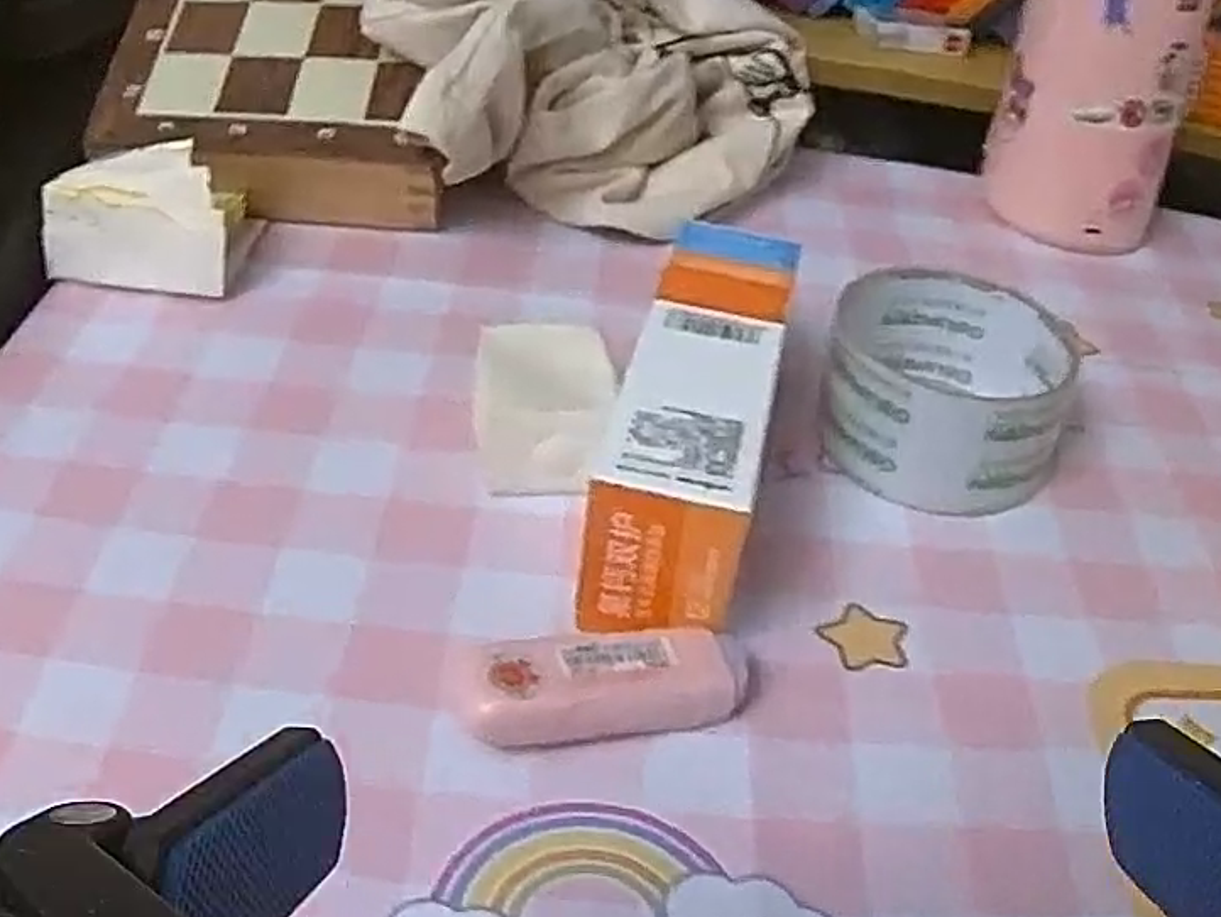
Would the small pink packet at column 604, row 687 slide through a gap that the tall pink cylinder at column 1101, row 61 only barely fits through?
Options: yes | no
yes
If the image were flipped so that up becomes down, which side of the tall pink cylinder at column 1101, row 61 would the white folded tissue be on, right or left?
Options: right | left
left
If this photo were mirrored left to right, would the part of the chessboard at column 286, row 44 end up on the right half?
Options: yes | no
yes
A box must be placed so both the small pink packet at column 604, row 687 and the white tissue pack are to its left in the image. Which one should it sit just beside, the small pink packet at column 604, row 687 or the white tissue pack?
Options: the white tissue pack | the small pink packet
the small pink packet
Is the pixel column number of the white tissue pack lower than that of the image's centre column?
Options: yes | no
yes
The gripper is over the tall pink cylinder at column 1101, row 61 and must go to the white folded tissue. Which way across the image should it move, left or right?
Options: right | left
left
